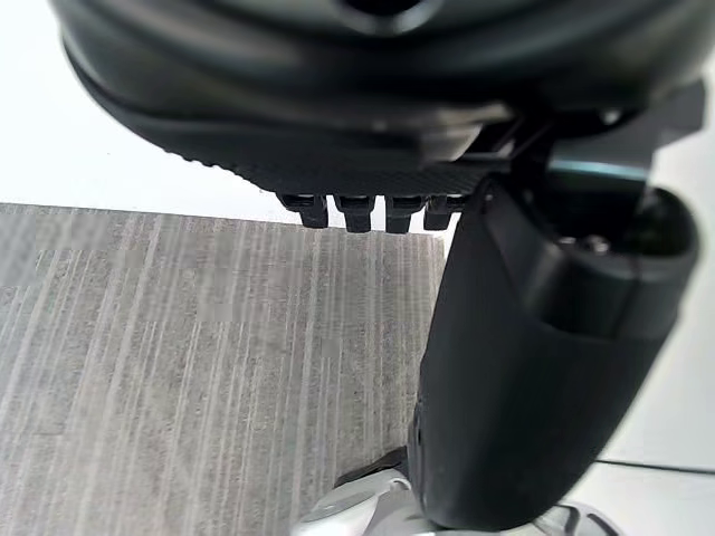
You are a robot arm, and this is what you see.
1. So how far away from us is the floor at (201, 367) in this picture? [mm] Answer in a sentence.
The floor at (201, 367) sits 585mm from the camera.
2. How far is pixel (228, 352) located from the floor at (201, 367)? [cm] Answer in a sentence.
The floor at (201, 367) lies at a distance from pixel (228, 352) of about 5.0cm.
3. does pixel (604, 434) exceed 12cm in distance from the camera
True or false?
false
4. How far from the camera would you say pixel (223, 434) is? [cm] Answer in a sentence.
Pixel (223, 434) lies at roughly 55.3cm from the camera.
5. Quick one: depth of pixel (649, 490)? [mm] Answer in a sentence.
Pixel (649, 490) is at a depth of 226mm.
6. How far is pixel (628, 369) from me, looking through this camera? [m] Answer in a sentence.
Seen from the camera, pixel (628, 369) lies at a depth of 0.045m.
